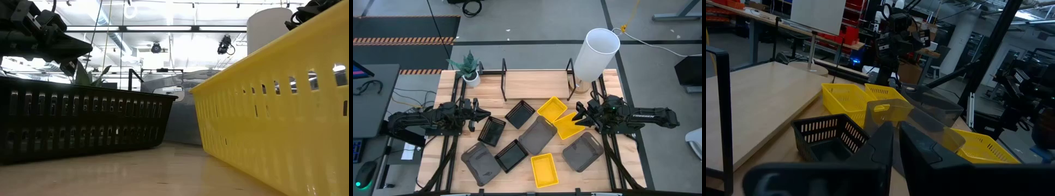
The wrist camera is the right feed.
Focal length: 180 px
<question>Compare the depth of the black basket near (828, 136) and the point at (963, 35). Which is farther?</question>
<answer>the point at (963, 35)</answer>
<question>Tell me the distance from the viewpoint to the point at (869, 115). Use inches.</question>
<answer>15.0 in</answer>
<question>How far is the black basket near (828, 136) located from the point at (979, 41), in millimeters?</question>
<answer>4436 mm</answer>
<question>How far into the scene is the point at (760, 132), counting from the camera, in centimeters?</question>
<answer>28.2 cm</answer>
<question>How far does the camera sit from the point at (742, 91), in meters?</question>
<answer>0.372 m</answer>
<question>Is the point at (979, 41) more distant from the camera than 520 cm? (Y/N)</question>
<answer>N</answer>
